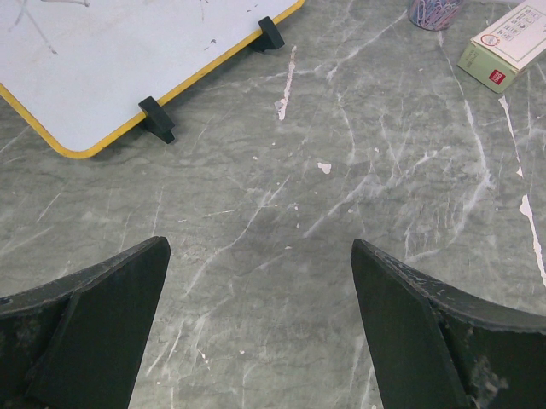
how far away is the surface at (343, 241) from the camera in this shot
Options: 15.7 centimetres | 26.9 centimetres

26.9 centimetres

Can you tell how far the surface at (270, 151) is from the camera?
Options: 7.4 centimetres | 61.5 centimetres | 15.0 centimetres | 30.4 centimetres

30.4 centimetres

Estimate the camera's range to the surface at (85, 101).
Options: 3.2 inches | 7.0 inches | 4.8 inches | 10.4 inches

10.4 inches

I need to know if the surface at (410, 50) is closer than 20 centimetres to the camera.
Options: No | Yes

No

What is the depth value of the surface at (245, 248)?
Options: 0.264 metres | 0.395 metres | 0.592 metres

0.264 metres

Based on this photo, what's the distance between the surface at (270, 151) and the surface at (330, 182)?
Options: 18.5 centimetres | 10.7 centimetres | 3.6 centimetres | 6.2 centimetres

6.2 centimetres

